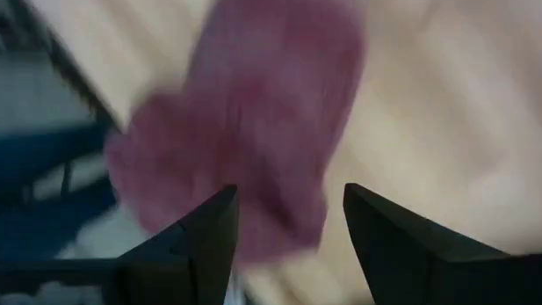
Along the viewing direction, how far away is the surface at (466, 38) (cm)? 20.0 centimeters
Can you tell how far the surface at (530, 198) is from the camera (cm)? 21.8 centimeters
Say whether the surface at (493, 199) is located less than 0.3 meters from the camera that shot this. yes
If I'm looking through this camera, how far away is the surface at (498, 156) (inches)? 8.7 inches
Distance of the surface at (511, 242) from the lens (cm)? 23.1 centimeters
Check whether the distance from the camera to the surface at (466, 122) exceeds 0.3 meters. no
